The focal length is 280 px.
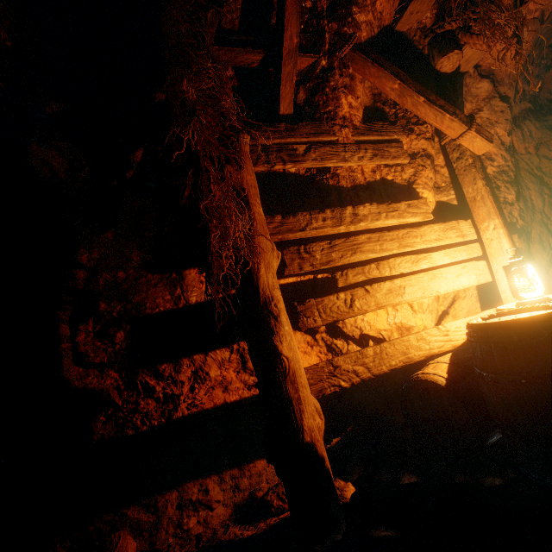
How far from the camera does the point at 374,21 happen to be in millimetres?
2736

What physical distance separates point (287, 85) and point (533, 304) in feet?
9.27

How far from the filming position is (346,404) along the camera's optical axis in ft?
9.53

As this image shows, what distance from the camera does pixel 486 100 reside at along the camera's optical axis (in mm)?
3689

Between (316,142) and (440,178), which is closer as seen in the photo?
(316,142)

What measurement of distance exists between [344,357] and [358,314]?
41 centimetres

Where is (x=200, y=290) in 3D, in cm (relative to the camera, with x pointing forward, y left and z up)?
(252, 69, -13)

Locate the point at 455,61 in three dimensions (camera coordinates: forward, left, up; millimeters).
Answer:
(2912, -1897, 2261)

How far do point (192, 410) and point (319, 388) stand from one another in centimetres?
106

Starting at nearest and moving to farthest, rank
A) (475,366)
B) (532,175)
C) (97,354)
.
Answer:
(475,366)
(97,354)
(532,175)

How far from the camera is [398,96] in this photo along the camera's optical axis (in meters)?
2.84

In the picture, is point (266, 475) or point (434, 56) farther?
point (434, 56)

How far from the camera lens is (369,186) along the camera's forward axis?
3059 millimetres

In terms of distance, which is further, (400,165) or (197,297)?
(400,165)

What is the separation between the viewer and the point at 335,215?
2637 mm

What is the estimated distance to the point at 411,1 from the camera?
275cm

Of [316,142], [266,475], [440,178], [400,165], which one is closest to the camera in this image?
[266,475]

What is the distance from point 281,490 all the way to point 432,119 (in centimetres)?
376

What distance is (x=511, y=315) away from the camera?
208cm

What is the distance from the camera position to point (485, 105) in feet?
12.2

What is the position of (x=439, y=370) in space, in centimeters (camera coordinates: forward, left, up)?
(233, -138, -80)

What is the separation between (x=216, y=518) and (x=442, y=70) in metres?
4.76

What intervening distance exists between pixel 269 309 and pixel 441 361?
1699 mm
